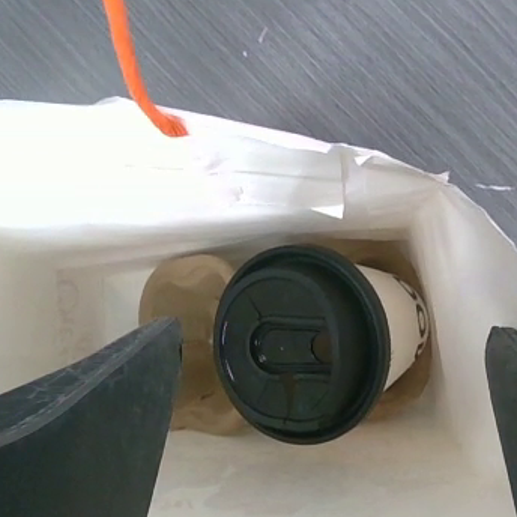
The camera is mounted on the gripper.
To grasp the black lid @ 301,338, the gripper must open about 0.079 m.
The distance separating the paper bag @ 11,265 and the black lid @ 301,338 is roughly 0.150 m.
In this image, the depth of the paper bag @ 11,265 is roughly 0.284 m.
